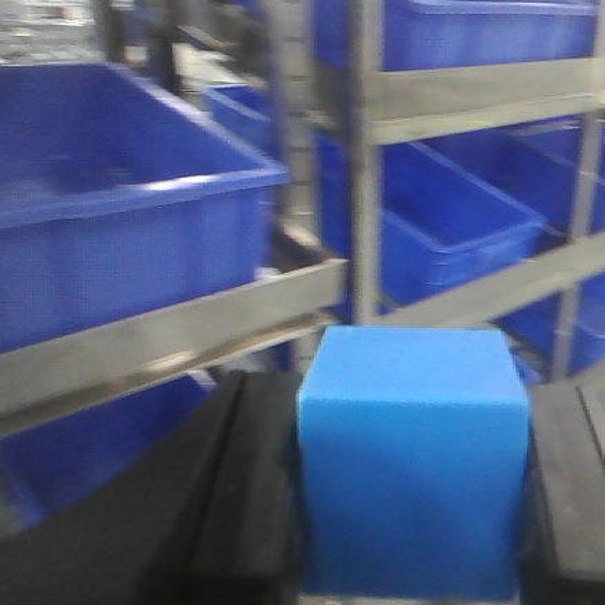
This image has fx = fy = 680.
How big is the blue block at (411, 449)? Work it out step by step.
True size ≈ 4.1 cm
Endpoints: (408, 596), (415, 329)
Apparent size = sqrt((415 - 408)^2 + (596 - 329)^2) = 267 px
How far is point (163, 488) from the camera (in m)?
0.081
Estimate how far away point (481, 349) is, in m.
0.109
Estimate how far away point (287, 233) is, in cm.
98.3
